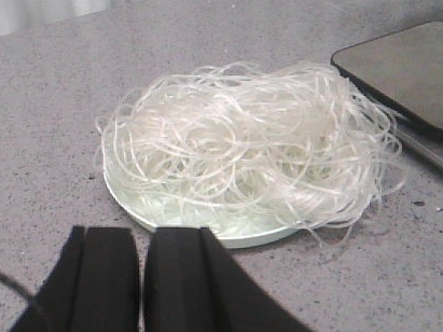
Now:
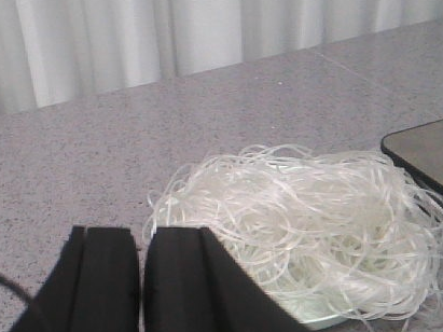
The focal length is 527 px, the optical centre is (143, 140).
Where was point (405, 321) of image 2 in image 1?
[349, 228]
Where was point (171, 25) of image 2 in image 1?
out of view
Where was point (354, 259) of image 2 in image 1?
[298, 169]
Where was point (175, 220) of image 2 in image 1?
[122, 144]
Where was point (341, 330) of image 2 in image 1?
[290, 242]
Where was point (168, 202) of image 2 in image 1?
[115, 125]
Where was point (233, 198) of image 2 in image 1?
[179, 115]
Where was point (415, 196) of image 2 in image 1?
[360, 104]
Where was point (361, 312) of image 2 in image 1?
[307, 221]
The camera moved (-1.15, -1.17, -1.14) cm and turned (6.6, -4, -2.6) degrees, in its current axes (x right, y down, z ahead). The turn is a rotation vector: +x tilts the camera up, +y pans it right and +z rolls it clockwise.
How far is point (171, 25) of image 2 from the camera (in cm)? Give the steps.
In image 1: out of view, so can't triangulate
Depth ≈ 75.6 cm
